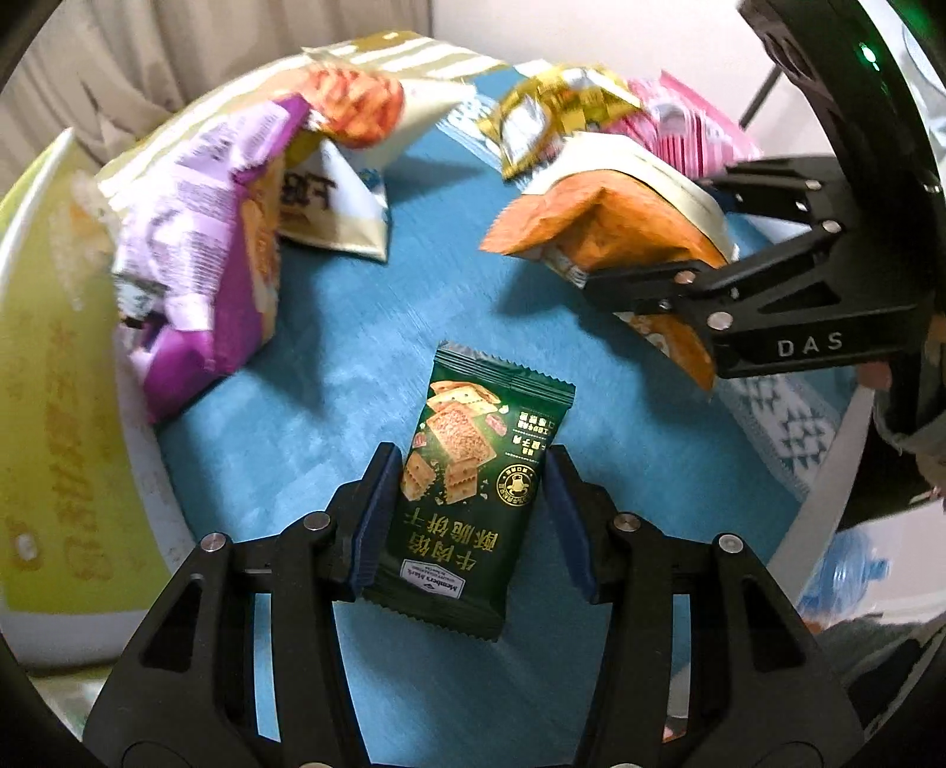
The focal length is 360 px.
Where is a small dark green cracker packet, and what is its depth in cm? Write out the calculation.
Location: (491, 417)
Edge pixels: (403, 471), (529, 510)
Size in pixels = sqrt((529 - 403)**2 + (510 - 471)**2) = 132 px
True size ~ 4.5 cm
Distance = focal length * true size / size in pixels = 360 * 4.5 / 132 = 12.3 cm
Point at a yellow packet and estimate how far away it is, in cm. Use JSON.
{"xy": [563, 100], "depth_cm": 18.5}
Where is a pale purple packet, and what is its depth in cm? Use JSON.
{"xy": [192, 321], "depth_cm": 9.6}
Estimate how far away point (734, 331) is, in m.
0.092
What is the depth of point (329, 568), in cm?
6.4
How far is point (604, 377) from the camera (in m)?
0.171
